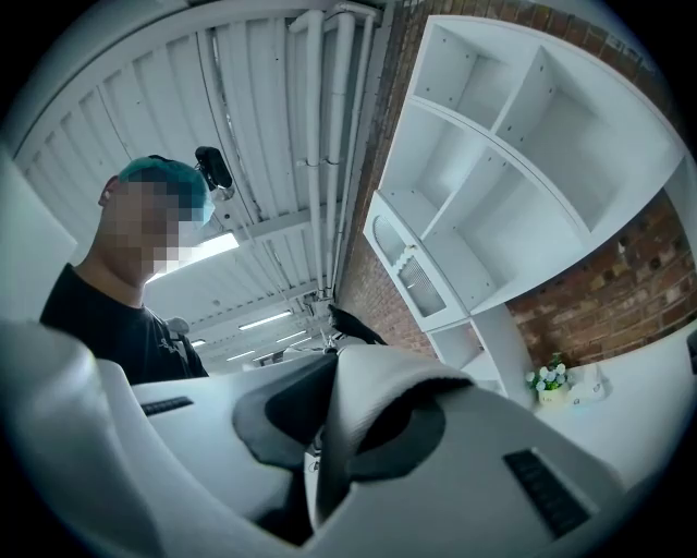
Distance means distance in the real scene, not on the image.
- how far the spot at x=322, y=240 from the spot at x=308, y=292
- 180cm
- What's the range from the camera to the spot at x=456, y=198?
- 42cm
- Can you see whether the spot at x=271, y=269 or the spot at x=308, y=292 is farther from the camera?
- the spot at x=308, y=292
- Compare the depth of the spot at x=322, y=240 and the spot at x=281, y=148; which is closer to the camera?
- the spot at x=281, y=148
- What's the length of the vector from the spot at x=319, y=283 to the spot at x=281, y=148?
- 218cm
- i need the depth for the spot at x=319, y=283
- 295cm
